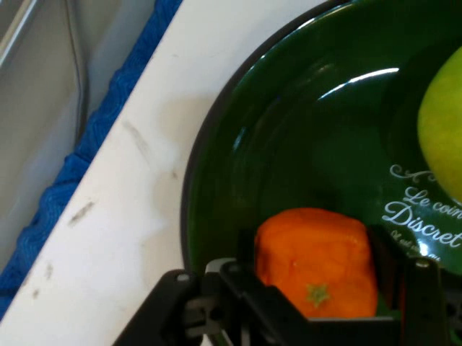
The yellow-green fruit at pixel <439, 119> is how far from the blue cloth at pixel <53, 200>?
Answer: About 42.5 cm.
